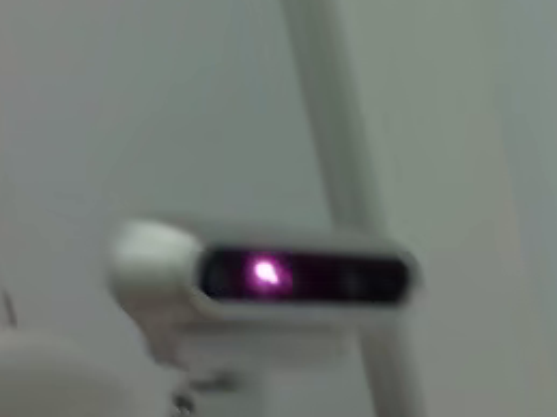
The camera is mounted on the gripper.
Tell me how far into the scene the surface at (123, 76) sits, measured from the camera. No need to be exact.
Close to 46 inches.
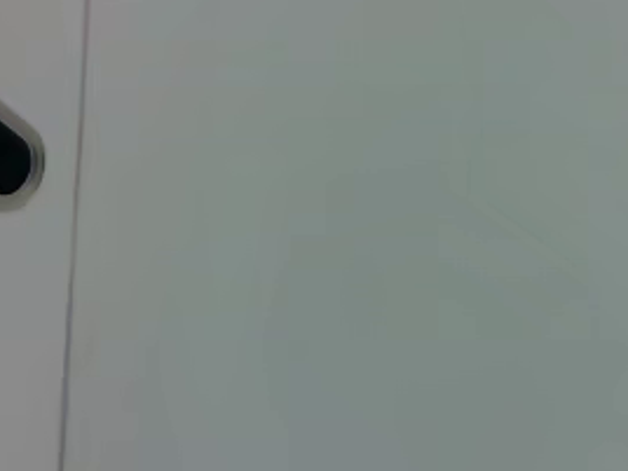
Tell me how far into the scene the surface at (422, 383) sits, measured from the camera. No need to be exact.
Close to 22 inches.
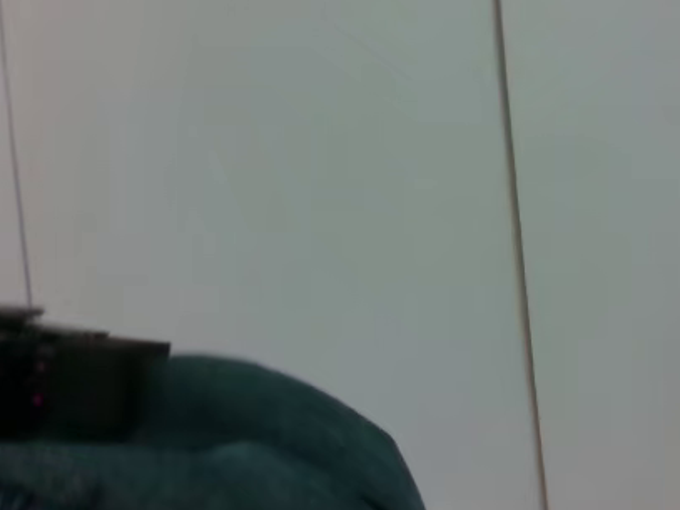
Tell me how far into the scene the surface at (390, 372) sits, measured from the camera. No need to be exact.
Close to 21 inches.
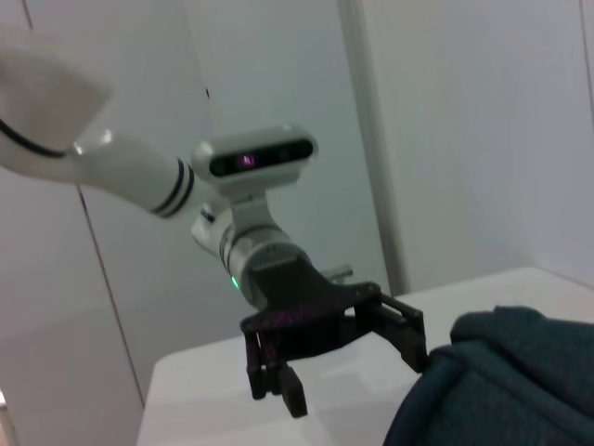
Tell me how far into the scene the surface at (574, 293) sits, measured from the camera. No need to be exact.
Close to 28 inches.
